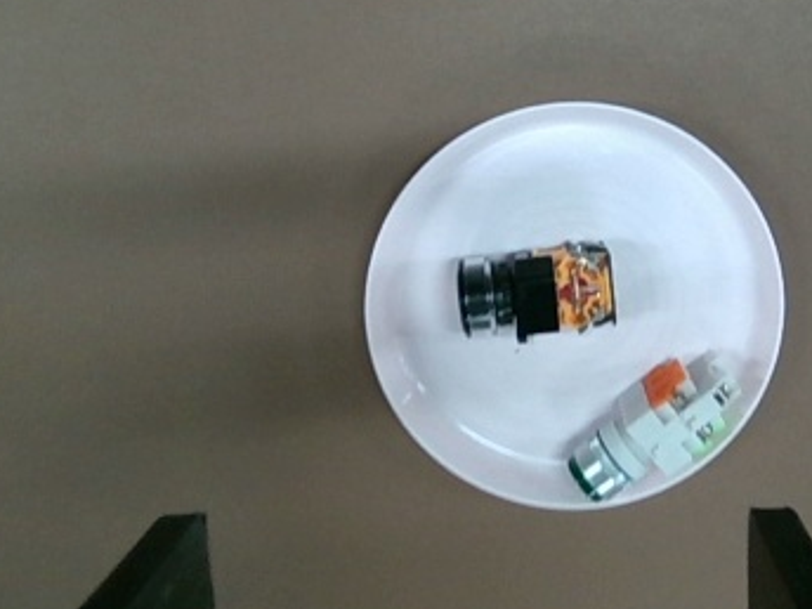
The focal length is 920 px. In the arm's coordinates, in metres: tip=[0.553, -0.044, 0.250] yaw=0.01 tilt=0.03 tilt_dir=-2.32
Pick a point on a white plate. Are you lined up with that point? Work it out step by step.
White plate: pixel (499, 409)
Where the gripper would land: (517, 263)
Error right in the picture ≈ -0.011 m
Error up in the picture ≈ -0.074 m
Picture right, in the arm's axes = (cos(yaw), sin(yaw)) = (cos(0.01), sin(0.01)) = (1.000, 0.010)
Picture up, in the arm's axes = (-sin(yaw), cos(yaw)) = (-0.010, 1.000)
Move = error right * picture right + error up * picture up = -0.011 * (1.000, 0.010) + (-0.074) * (-0.010, 1.000) = (-0.010, -0.074) m
New position = tip + move = (0.553, -0.044) + (-0.010, -0.074) = (0.543, -0.118) m
Distance to move = sqrt((-0.010)^2 + (-0.074)^2) = 0.075 m
Lined up (within 0.02 m)? 0.075 >= 0.02, so no
